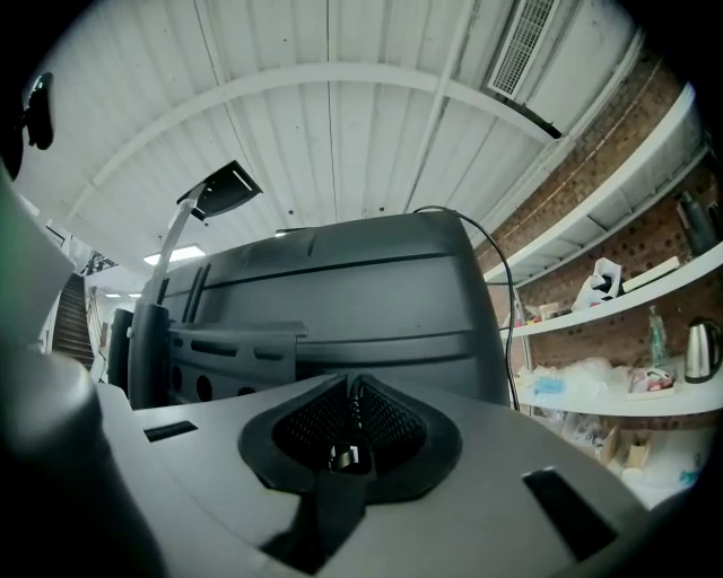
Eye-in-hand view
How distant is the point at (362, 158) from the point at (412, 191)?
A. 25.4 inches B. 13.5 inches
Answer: A
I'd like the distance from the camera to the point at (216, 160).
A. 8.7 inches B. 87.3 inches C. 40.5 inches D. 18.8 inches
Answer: C
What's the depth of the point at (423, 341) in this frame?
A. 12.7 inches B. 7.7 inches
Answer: B
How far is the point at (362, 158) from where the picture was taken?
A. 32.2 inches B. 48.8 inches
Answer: B
